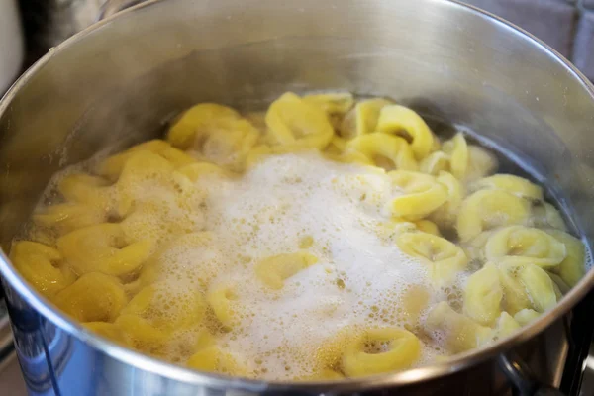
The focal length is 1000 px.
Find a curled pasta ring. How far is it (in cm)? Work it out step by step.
Location: (148, 147)
Edges: (96, 166), (190, 155)
Size in pixels = √((190 − 96)² + (166 − 155)²) = 95 px
Actual size ≈ 4.2 cm
Distance = focal length × actual size / size in pixels = 1000 × 4.2 / 95 = 44.2 cm
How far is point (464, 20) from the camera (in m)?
0.424
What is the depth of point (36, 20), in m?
0.504
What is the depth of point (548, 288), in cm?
38.0
